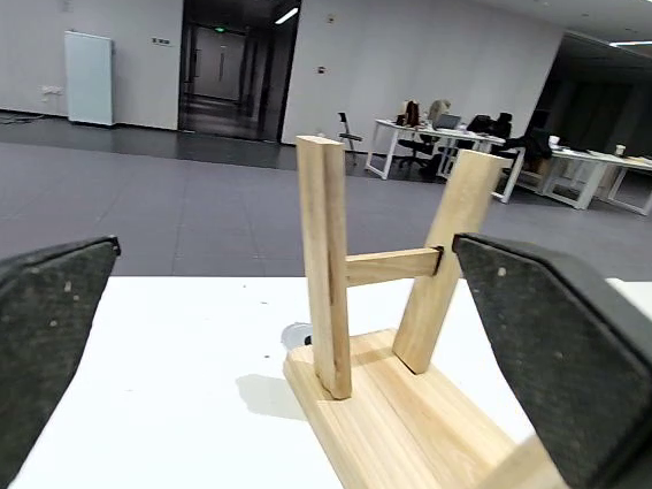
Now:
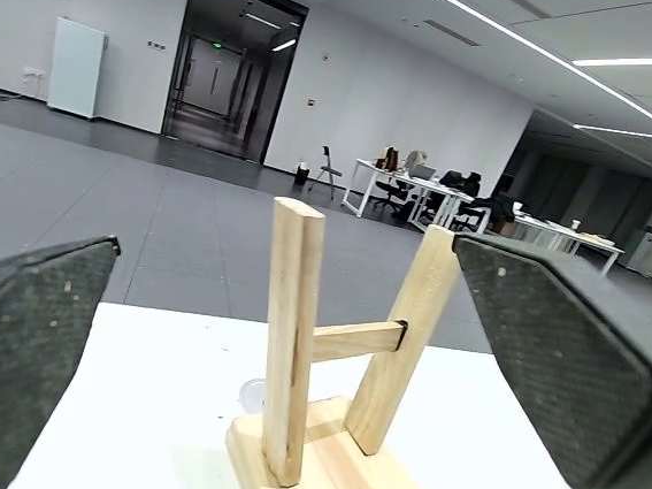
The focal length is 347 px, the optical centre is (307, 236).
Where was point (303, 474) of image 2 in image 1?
[354, 388]
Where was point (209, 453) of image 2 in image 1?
[264, 383]
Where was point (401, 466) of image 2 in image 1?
[450, 382]
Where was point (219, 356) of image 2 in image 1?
[261, 305]
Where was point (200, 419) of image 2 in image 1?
[251, 357]
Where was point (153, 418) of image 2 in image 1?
[208, 359]
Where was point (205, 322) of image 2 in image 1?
[244, 279]
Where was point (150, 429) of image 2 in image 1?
[207, 368]
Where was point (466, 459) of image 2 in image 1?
hidden
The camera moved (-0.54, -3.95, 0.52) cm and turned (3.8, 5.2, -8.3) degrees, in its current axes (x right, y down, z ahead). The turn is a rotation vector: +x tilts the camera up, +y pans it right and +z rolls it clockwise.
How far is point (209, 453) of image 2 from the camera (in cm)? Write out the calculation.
Same point in image 1: (264, 383)
Lens distortion: small
With the camera's turn undone = (264, 383) rotated by (-3.8, -5.2, 8.3) degrees = (206, 403)
Disparity in y = 403 - 453 = -50 px
Pixels from centre = 403 - 236 = 167 px
Depth = (focal length * move down - pixels from centre * move ahead) / disparity = (347 * (-3.95) - 167 * 0.52) / (-50) = (-1370.65 - 86.84) / (-50) = -1457.49 / (-50) = 29.1 cm
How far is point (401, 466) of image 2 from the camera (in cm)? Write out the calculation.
Same point in image 1: (450, 382)
Lens distortion: small
With the camera's turn undone = (450, 382) rotated by (-3.8, -5.2, 8.3) degrees = (394, 422)
Disparity in y = 422 - 466 = -44 px
Pixels from centre = 422 - 236 = 186 px
Depth = (focal length * move down - pixels from centre * move ahead) / disparity = (347 * (-3.95) - 186 * 0.52) / (-44) = (-1370.65 - 96.72) / (-44) = -1467.37 / (-44) = 33.3 cm
